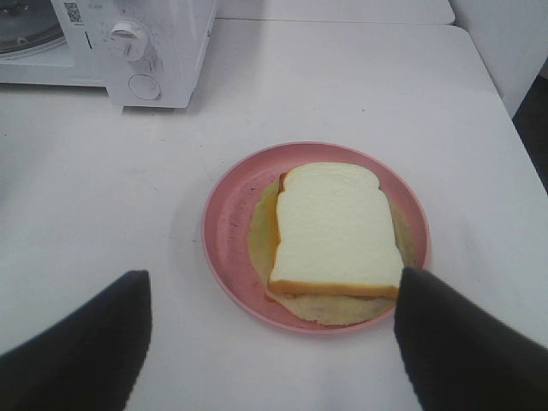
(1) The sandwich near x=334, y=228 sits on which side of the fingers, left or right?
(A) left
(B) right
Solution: B
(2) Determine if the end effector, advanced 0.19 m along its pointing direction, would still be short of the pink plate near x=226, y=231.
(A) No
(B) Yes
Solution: B
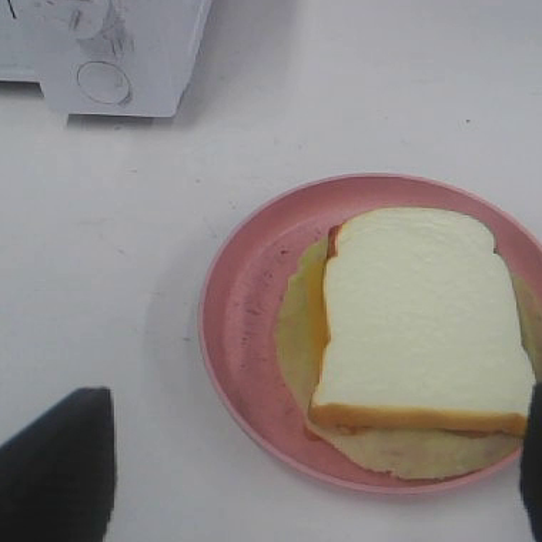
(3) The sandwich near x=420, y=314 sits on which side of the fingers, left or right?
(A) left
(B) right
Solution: B
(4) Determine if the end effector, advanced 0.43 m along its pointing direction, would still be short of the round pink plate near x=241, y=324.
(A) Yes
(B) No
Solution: B
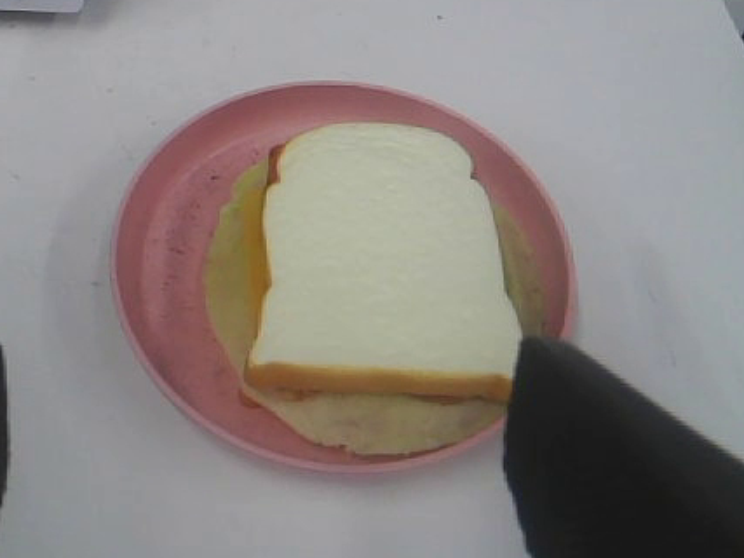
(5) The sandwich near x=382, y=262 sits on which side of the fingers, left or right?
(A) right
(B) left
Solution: A
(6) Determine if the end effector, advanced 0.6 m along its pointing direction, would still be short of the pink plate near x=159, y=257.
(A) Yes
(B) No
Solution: B
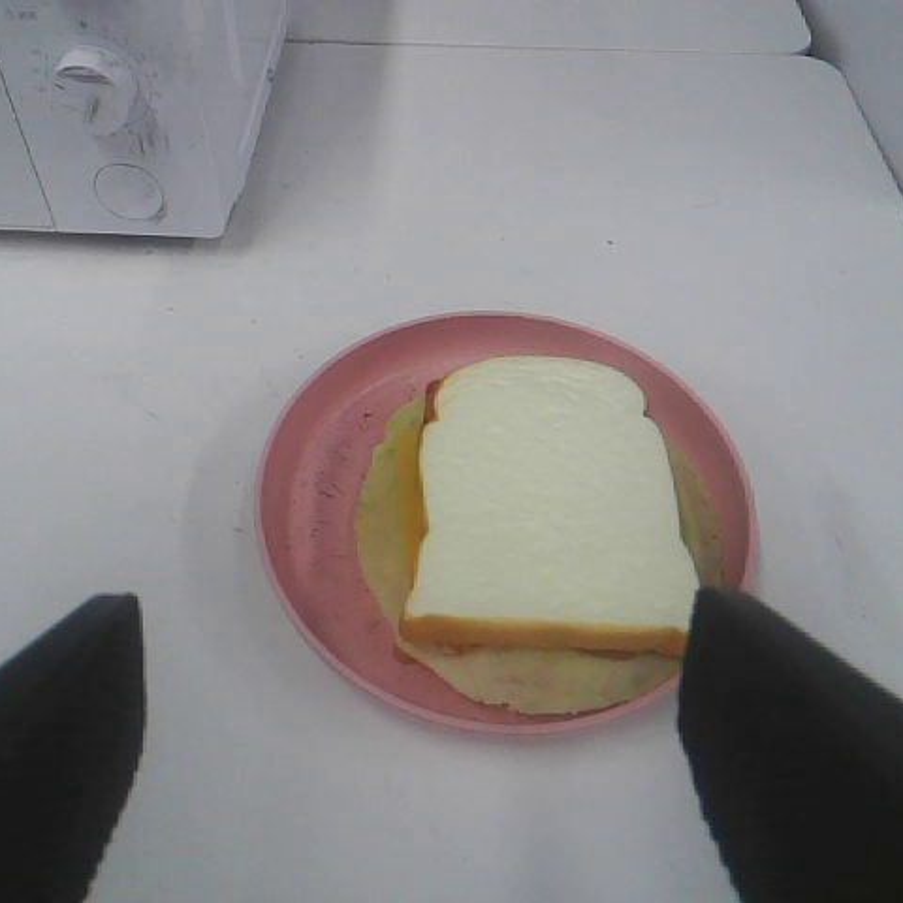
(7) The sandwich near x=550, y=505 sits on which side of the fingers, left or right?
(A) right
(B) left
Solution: A
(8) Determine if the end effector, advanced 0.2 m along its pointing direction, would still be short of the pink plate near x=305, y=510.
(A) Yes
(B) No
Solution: A
